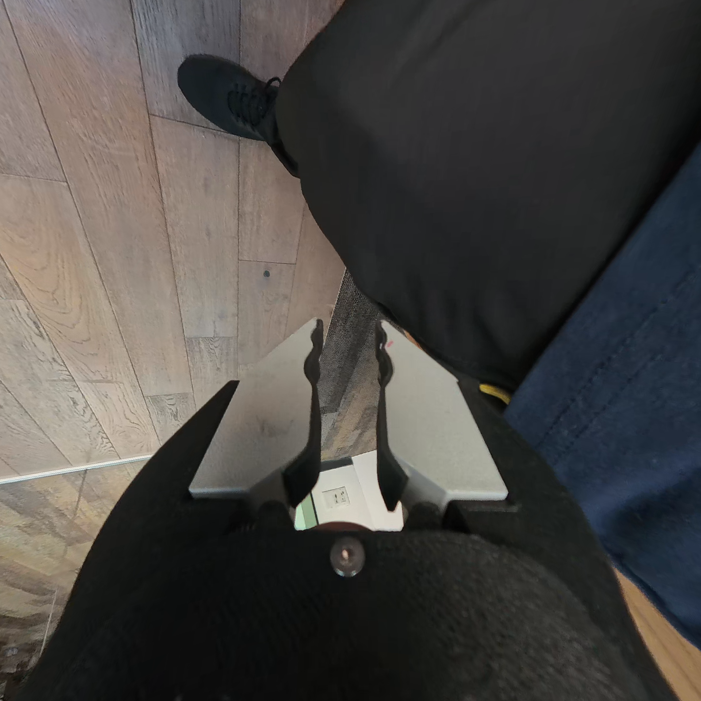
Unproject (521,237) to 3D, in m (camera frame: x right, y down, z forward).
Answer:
(0.068, -0.045, 0.117)

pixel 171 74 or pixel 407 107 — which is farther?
pixel 171 74

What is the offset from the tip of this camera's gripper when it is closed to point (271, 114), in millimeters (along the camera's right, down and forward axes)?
(-131, -381, 340)

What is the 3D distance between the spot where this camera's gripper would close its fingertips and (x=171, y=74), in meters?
0.714

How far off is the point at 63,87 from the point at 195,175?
0.224 metres

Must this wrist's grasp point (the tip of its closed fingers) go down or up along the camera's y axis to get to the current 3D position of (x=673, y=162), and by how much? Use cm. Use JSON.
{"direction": "up", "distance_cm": 4.0}

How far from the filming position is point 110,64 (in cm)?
51.3

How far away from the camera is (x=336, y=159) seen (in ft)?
0.648

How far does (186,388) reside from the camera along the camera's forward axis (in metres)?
1.145

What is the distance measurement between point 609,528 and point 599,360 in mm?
73

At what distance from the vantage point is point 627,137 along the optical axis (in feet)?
0.295

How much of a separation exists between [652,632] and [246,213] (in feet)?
3.472

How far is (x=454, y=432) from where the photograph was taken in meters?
0.077

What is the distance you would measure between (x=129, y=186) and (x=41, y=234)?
0.230 m

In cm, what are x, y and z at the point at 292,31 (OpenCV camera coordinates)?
(-10.9, -60.1, 55.5)

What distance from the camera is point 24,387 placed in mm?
918

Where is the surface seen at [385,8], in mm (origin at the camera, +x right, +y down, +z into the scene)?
(17, -164, 141)

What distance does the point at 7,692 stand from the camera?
3.105 m

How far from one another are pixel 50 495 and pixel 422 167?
2037 mm

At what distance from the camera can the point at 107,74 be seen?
0.521 metres

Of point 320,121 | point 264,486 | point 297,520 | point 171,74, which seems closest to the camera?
point 264,486

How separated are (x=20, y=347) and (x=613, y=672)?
1.240 metres

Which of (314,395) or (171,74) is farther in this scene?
(171,74)

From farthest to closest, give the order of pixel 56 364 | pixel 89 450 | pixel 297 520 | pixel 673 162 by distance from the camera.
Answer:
pixel 297 520 > pixel 89 450 > pixel 56 364 > pixel 673 162

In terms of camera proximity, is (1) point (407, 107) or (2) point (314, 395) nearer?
(2) point (314, 395)

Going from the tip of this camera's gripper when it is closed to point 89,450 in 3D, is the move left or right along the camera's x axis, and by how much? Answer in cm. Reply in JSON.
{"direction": "left", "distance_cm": 108.6}

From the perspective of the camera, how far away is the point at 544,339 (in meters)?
0.147
